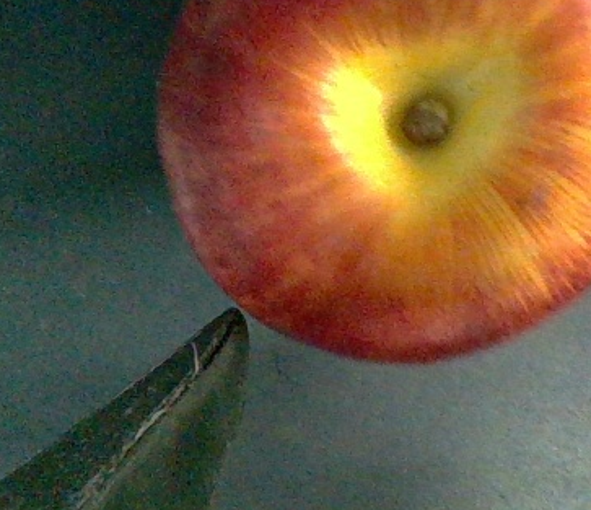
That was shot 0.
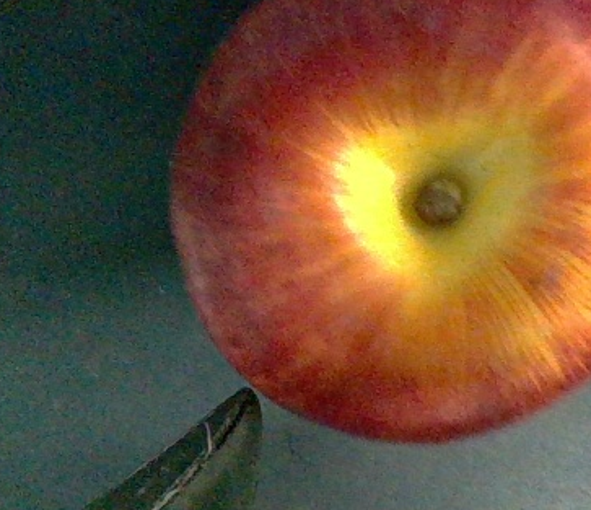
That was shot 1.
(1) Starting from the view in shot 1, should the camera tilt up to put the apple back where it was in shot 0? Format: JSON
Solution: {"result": "no"}
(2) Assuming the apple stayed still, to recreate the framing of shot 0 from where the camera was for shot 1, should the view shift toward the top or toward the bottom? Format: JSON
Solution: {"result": "toward the bottom"}
